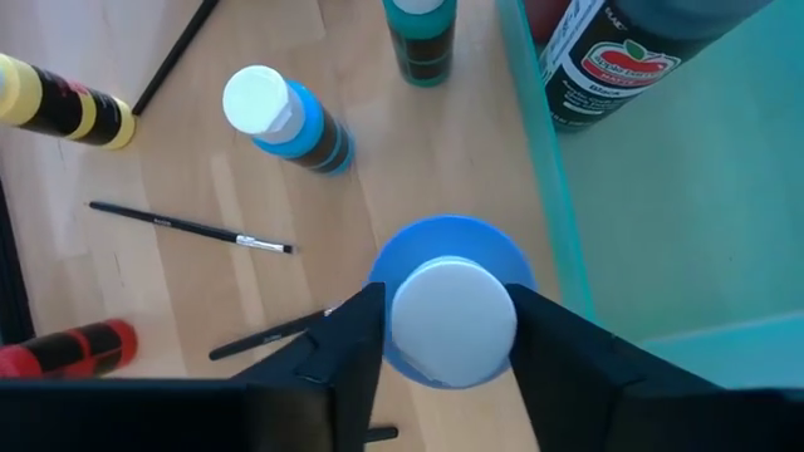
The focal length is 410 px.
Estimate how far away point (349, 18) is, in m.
0.25
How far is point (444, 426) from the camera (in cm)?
24.8
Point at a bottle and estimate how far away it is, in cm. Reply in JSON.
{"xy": [274, 111], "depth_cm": 15.5}
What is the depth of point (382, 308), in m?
0.10
